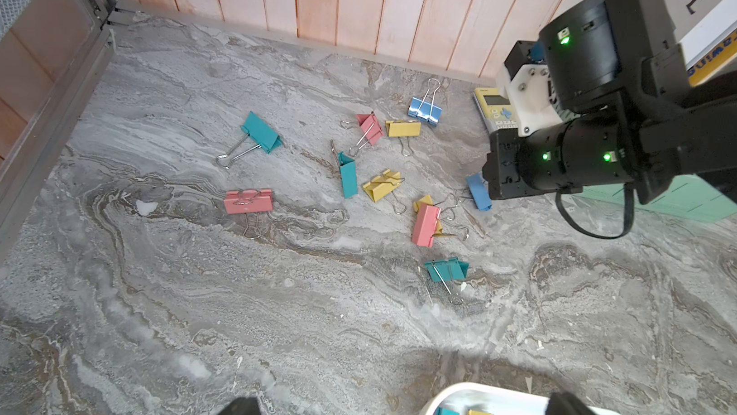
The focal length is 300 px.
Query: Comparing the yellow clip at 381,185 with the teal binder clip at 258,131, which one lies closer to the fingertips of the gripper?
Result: The yellow clip
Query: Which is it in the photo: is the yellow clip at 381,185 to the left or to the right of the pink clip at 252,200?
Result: Right
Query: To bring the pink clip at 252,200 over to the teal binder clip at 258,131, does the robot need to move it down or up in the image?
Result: Up
